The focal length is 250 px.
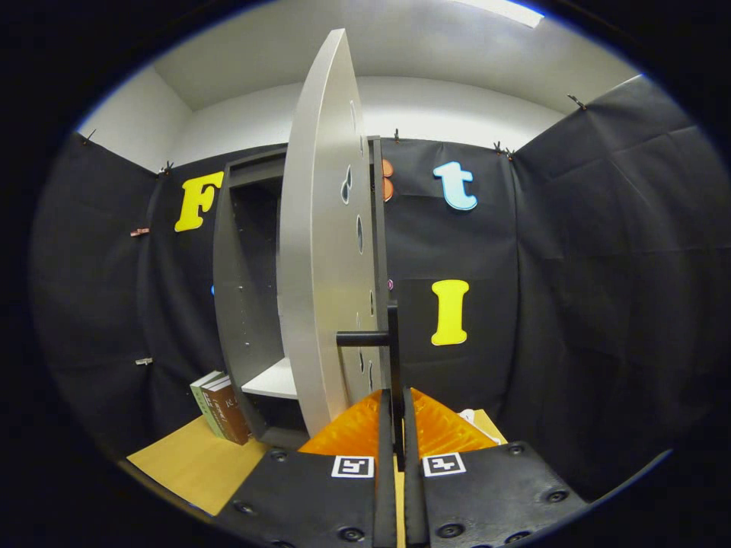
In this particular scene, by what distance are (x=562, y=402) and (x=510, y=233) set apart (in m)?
0.802

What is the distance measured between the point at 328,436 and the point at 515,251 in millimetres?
1011

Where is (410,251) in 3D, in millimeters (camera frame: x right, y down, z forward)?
(149, -87, 818)

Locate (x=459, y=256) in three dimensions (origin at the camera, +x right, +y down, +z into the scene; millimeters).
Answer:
(331, -75, 838)

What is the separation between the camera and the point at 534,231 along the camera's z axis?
827 millimetres

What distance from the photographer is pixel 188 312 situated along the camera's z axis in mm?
778

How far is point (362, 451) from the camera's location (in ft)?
0.233

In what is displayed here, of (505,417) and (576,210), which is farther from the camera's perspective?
(505,417)

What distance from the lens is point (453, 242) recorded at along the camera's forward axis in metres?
0.838

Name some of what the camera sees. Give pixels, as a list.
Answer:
- light panel [505,11]
- tan tabletop [196,460]
- cabinet [242,304]

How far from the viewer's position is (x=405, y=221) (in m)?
0.820

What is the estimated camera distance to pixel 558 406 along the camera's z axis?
0.592m

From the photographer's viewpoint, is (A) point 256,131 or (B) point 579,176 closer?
(B) point 579,176

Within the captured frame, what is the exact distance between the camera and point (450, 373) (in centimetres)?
81.8

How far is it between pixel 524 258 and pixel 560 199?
324 millimetres

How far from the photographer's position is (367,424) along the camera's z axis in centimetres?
9.3

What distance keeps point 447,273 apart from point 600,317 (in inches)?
22.49

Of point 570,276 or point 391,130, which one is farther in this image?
point 391,130
